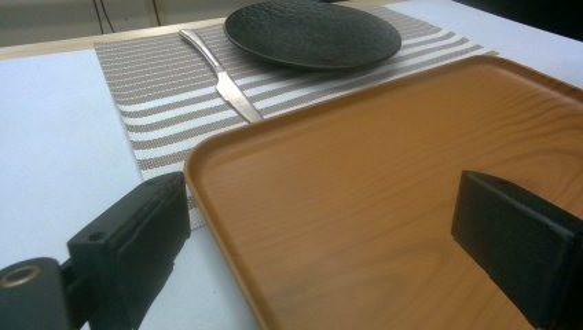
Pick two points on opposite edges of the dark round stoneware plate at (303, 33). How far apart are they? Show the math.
Real size ≈ 20.1 cm
Opposite edges: (226, 22), (399, 47)
Apparent size = sqrt((399 - 226)^2 + (47 - 22)^2) = 175 px
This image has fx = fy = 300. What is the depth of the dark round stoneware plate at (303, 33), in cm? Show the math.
Depth = focal length * real size / apparent size = 300 * 20.1 / 175 = 34.5 cm
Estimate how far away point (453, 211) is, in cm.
19.4
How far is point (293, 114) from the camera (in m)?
0.242
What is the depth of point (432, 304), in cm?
14.9
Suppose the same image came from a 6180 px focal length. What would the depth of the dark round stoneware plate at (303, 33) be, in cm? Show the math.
Depth = focal length * real size / apparent size = 6180 * 20.1 / 175 = 709.8 cm
